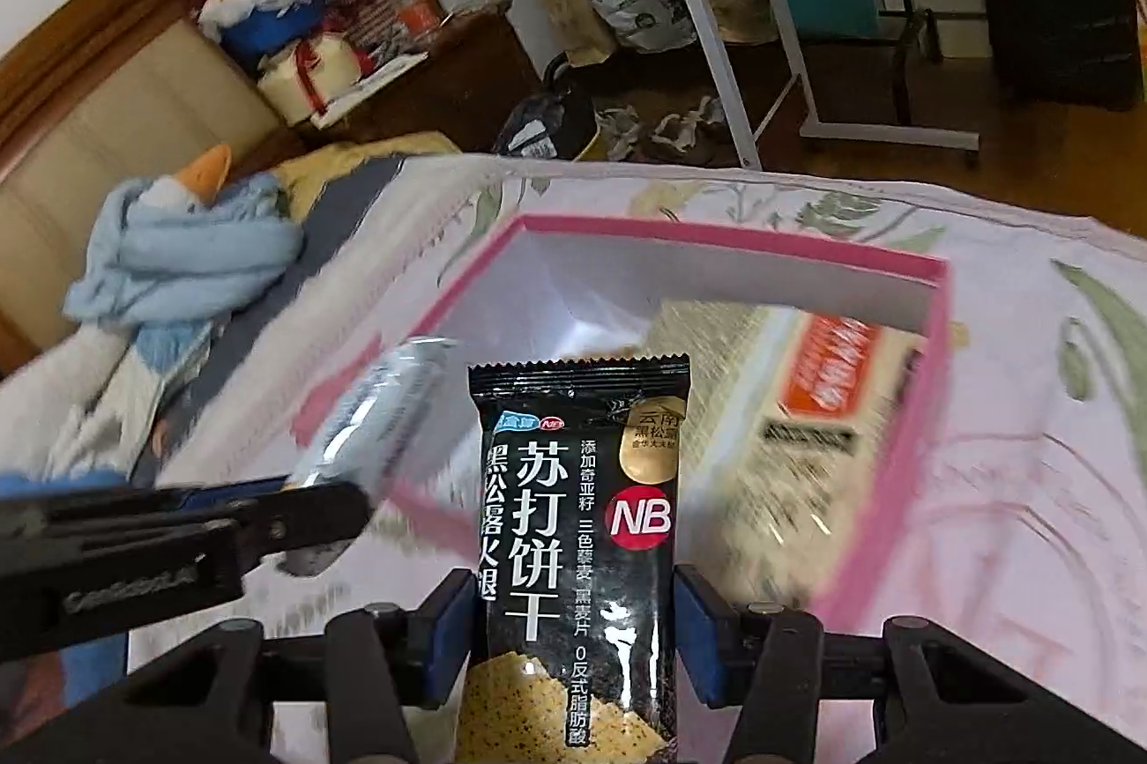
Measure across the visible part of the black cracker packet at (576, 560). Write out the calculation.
Physical size ≈ 4.3 cm
Opposite edges: (479, 556), (671, 564)
Size in the image = √((671 - 479)² + (564 - 556)²) = 192 px
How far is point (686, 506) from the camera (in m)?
0.265
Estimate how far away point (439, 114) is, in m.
1.111
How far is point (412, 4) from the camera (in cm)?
105.9
